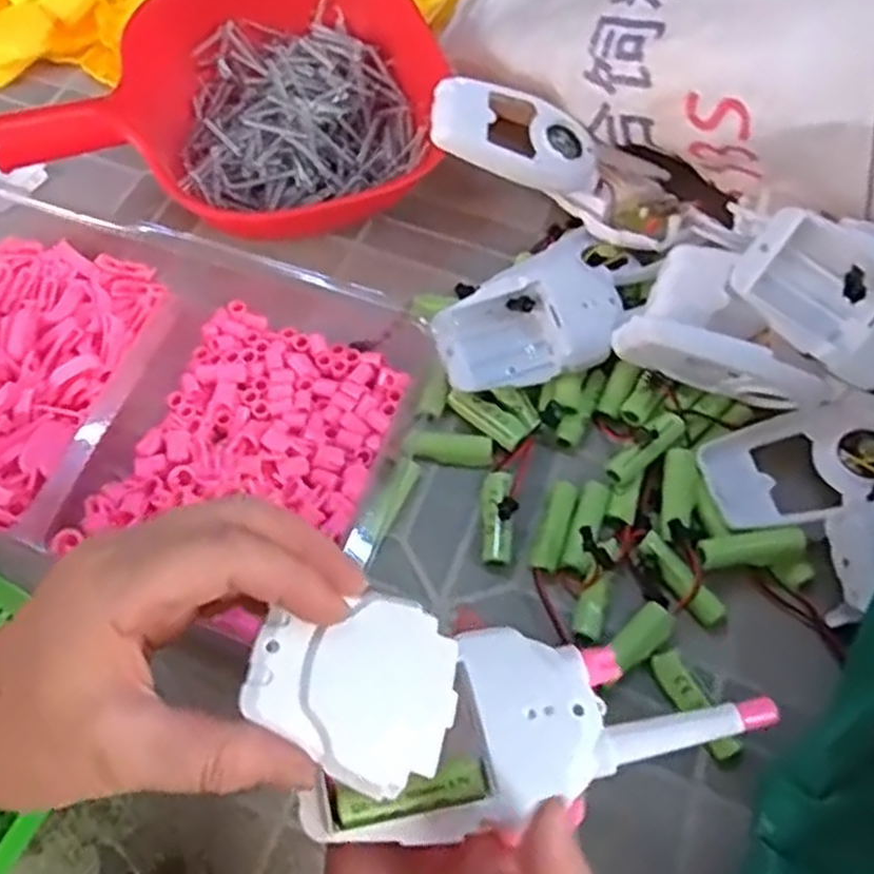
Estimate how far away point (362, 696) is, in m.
0.26
